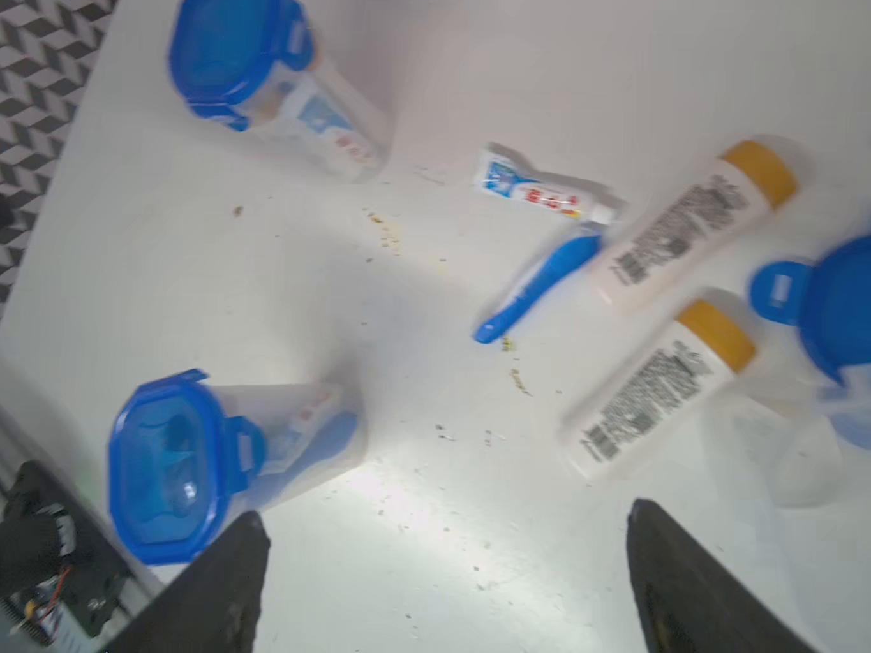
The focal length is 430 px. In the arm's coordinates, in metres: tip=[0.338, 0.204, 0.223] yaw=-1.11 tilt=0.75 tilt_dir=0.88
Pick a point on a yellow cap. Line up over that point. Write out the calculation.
Yellow cap: pixel (704, 319)
Where the gripper would land: (534, 437)
Gap right in the image ≈ 0.100 m
Gap up in the image ≈ 0.066 m
Image right, in the arm's axes = (cos(yaw), sin(yaw)) = (cos(-1.11), sin(-1.11)) = (0.445, -0.896)
Image up, in the arm's axes = (-sin(yaw), cos(yaw)) = (0.896, 0.445)
Move = gap right × image right + gap up × image up = 0.100 × (0.445, -0.896) + 0.066 × (0.896, 0.445) = (0.104, -0.060) m
Goal = tip + move = (0.338, 0.204) + (0.104, -0.060) = (0.442, 0.144) m
Distance to move = √(0.104² + (-0.060)²) = 0.120 m
Lined up already (within 0.02 m)? 0.120 ≥ 0.02, so no
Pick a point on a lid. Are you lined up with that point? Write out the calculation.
Lid: pixel (185, 454)
Where the gripper would land: (534, 437)
Gap right in the image ≈ -0.152 m
Gap up in the image ≈ -0.003 m
Image right, in the arm's axes = (cos(yaw), sin(yaw)) = (cos(-1.11), sin(-1.11)) = (0.445, -0.896)
Image up, in the arm's axes = (-sin(yaw), cos(yaw)) = (0.896, 0.445)
Move = gap right × image right + gap up × image up = -0.152 × (0.445, -0.896) + (-0.003) × (0.896, 0.445) = (-0.070, 0.135) m
Goal = tip + move = (0.338, 0.204) + (-0.070, 0.135) = (0.268, 0.339) m
Distance to move = √((-0.070)² + 0.135²) = 0.152 m
Lined up (within 0.02 m)? 0.152 ≥ 0.02, so no
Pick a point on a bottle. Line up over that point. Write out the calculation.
Bottle: pixel (746, 183)
Where the gripper would land: (534, 437)
Gap right in the image ≈ 0.127 m
Gap up in the image ≈ 0.138 m
Image right, in the arm's axes = (cos(yaw), sin(yaw)) = (cos(-1.11), sin(-1.11)) = (0.445, -0.896)
Image up, in the arm's axes = (-sin(yaw), cos(yaw)) = (0.896, 0.445)
Move = gap right × image right + gap up × image up = 0.127 × (0.445, -0.896) + 0.138 × (0.896, 0.445) = (0.180, -0.052) m
Goal = tip + move = (0.338, 0.204) + (0.180, -0.052) = (0.518, 0.152) m
Distance to move = √(0.180² + (-0.052)²) = 0.187 m
Lined up already (within 0.02 m)? 0.187 ≥ 0.02, so no
